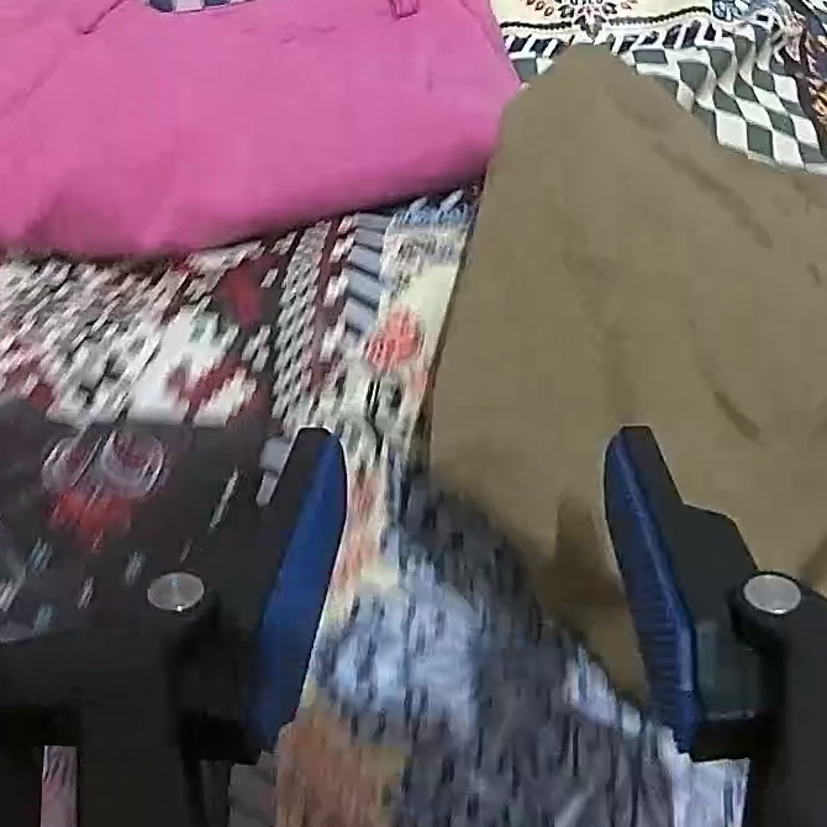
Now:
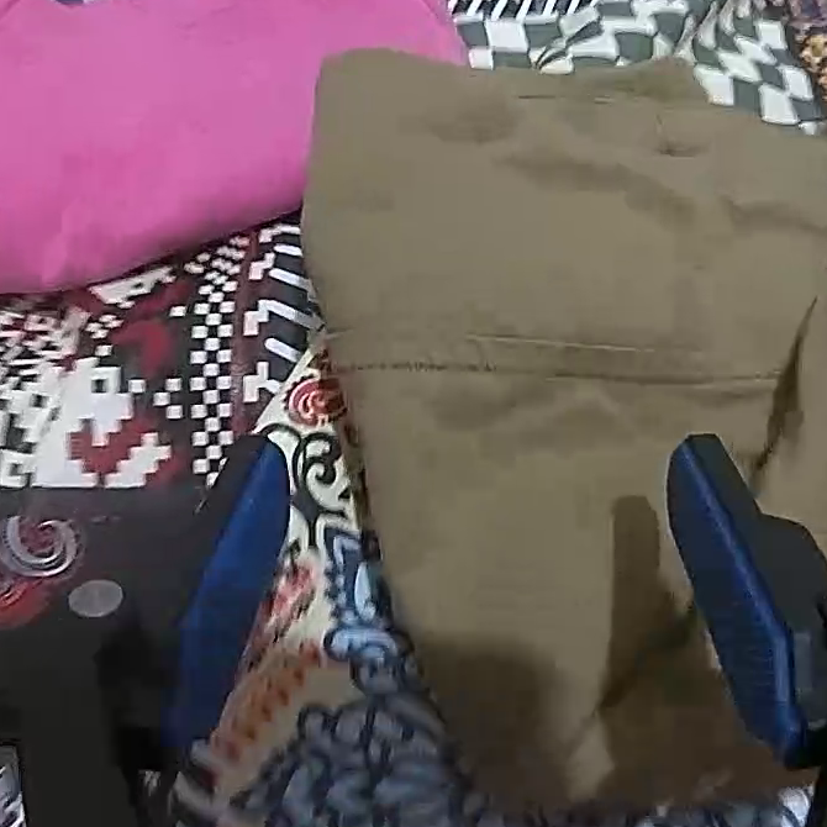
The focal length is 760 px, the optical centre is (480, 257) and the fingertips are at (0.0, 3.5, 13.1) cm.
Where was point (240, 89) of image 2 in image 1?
[323, 101]
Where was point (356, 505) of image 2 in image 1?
[415, 432]
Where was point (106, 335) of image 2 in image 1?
[200, 295]
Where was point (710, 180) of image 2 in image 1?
[723, 214]
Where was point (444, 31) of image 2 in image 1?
[502, 66]
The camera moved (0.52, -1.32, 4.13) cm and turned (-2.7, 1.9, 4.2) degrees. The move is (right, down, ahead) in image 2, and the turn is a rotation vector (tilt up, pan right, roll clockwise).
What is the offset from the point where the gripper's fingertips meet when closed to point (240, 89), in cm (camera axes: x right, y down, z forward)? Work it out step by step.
Match in image 1: (323, 101)
Lens distortion: too large to triangulate
Estimated depth ≈ 23.3 cm
Right of the camera ≈ -7.8 cm
Down from the camera ≈ -5.4 cm
From the fingertips = (right, down, depth) − fingertips = (-7.8, -5.4, 23.3) − (0.0, 3.5, 13.1) = (-7.8, -8.9, 10.2) cm
Between the fingers? no
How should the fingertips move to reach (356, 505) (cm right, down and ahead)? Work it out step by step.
Match in image 1: (415, 432)
Lens distortion: small
Without the rotation = (415, 432) rotated by (2.7, -1.9, -4.2) degrees = (402, 400)
Shift in y = 400 − 505 = -105 px
Pixels from centre = 400 − 257 = 143 px
Depth = (focal length × move down − pixels from centre × move ahead) ÷ shift = (760 × (-1.32) − 143 × 4.13) ÷ (-105) = (-1003.2 − 590.59) ÷ (-105) = -1593.79 ÷ (-105) = 15.2 cm
Right of the camera ≈ -2.6 cm
Down from the camera ≈ 5.2 cm
From the fingertips = (right, down, depth) − fingertips = (-2.6, 5.2, 15.2) − (0.0, 3.5, 13.1) = (-2.6, 1.7, 2.1) cm
Between the fingers? no
